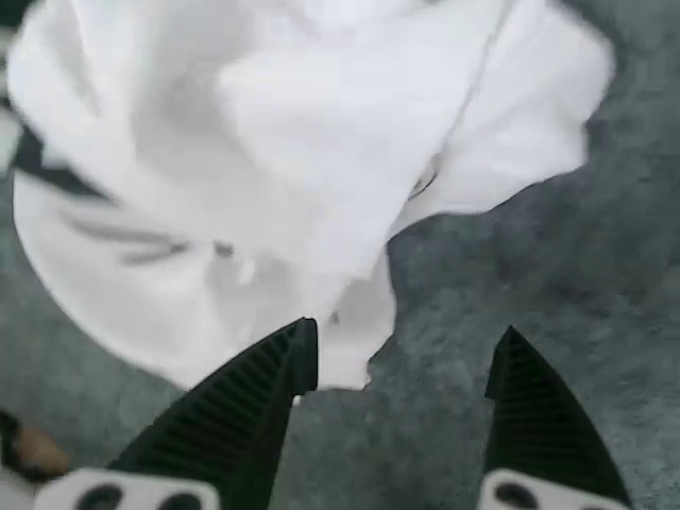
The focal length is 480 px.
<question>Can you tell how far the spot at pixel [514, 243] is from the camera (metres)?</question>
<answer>The camera sees the spot at pixel [514, 243] at a depth of 0.165 metres.</answer>
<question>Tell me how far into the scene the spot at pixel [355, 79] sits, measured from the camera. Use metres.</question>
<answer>Seen from the camera, the spot at pixel [355, 79] lies at a depth of 0.142 metres.</answer>
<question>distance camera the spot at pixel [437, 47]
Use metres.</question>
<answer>Along the camera's viewing axis, the spot at pixel [437, 47] is 0.137 metres out.</answer>
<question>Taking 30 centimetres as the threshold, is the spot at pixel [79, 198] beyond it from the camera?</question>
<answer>No</answer>
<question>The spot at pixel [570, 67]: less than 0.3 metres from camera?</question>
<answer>Yes</answer>
